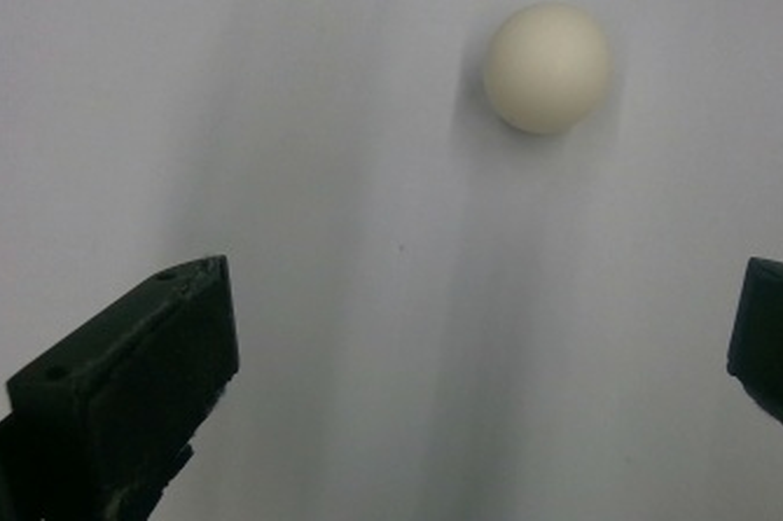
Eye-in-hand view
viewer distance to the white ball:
15.0 cm
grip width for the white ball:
3.8 cm
